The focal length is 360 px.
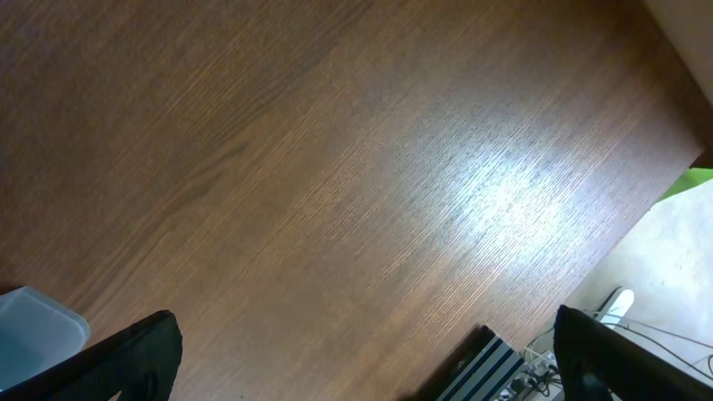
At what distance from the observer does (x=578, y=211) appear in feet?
1.323

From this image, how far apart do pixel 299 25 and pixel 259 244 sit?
0.203 m

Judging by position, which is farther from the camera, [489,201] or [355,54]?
[489,201]

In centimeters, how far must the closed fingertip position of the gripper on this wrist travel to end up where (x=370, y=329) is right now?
30.8

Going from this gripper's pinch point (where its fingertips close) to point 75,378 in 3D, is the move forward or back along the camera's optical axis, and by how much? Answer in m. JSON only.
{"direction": "back", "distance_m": 0.034}

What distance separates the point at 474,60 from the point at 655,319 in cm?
158.7

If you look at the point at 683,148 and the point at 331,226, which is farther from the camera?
the point at 683,148

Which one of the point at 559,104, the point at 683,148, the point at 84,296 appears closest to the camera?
the point at 84,296

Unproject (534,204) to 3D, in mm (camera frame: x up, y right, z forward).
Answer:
(-6, 197, 392)

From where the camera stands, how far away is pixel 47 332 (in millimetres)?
320

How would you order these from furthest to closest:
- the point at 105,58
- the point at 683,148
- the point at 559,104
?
the point at 683,148 → the point at 559,104 → the point at 105,58

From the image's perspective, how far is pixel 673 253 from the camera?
1.342 m

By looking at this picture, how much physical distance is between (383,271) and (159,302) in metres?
0.218

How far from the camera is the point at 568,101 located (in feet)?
1.238

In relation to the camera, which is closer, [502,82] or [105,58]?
[105,58]

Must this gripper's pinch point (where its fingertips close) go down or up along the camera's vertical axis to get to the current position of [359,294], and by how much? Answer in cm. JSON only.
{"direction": "down", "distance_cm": 6.4}

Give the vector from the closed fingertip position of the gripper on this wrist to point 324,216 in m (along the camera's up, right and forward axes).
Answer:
(0.018, -0.027, 0.258)

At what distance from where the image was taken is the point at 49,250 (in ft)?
1.026

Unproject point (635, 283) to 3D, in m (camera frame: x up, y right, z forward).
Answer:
(-0.315, 1.052, 1.333)

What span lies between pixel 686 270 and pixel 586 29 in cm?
150.7

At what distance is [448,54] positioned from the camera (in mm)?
345

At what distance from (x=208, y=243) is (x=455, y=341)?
0.936 ft

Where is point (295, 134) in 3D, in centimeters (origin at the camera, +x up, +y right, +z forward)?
(6.0, -5.3, 33.3)

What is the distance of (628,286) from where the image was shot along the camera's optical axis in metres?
1.331

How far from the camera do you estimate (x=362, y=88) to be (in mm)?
336

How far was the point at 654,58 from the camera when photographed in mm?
386

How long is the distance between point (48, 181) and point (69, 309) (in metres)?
0.117
